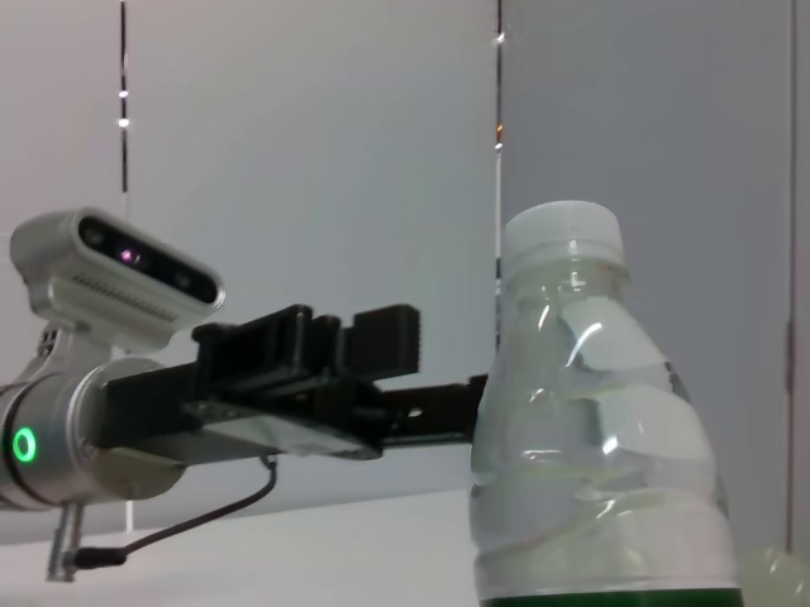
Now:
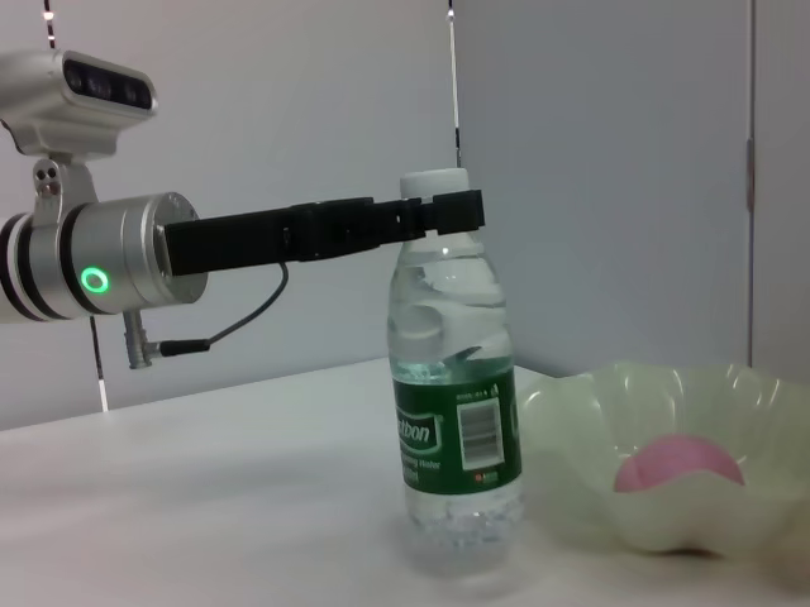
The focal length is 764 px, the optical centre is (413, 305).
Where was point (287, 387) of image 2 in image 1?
[310, 521]
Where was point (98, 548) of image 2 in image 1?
out of view
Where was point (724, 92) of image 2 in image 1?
[764, 274]
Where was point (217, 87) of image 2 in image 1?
[274, 223]
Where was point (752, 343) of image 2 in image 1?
[790, 527]
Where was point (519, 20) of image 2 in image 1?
[565, 183]
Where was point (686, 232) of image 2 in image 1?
[724, 404]
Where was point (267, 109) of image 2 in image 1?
[319, 246]
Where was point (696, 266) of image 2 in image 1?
[733, 440]
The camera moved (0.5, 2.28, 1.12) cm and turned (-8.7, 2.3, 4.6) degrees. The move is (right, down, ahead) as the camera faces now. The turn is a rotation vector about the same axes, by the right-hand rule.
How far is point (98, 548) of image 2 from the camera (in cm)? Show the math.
In image 1: out of view, so can't triangulate
Estimated depth ~ 45.4 cm
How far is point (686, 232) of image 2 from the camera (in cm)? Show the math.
In image 1: (724, 404)
Lens distortion: small
With the camera's turn undone = (724, 404) rotated by (8.7, -2.3, -4.6) degrees = (689, 263)
Shift in y = 263 - 232 = 31 px
Pixels from centre = 263 - 305 = -42 px
Depth = (focal length * move down - pixels from centre * move ahead) / shift = (764 * 2.28 - (-42) * 1.12) / 31 = (1741.92 - (-47.04)) / 31 = 1788.96 / 31 = 57.7 cm
